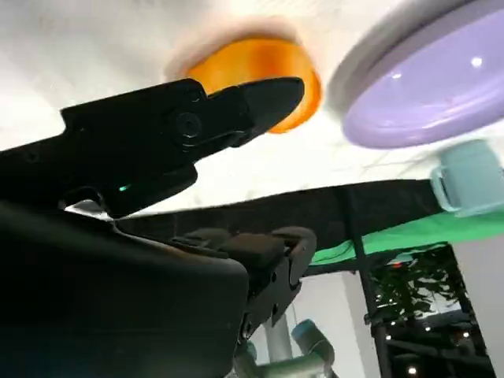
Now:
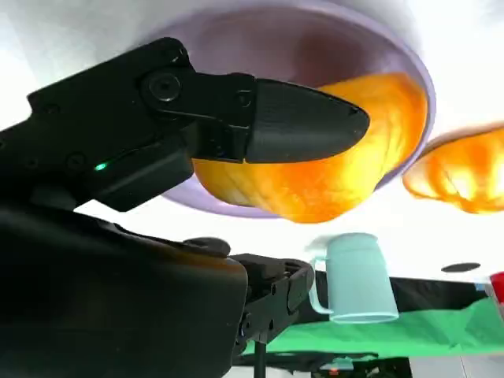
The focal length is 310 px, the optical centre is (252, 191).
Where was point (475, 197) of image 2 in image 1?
out of view
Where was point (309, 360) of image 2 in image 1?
[378, 259]
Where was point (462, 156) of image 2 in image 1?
out of view
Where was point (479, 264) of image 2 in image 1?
out of view
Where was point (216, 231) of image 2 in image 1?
[348, 165]
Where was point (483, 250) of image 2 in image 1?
out of view
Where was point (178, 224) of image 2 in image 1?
[320, 165]
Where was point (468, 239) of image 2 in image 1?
out of view
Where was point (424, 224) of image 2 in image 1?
out of view
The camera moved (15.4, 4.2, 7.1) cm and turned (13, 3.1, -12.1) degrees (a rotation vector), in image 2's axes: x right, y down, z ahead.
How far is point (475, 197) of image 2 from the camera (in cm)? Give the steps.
Same point in image 1: out of view, so can't triangulate
Estimated depth ≈ 21.2 cm
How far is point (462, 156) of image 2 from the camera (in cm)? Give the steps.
Same point in image 1: out of view, so can't triangulate
Estimated depth ≈ 20.6 cm
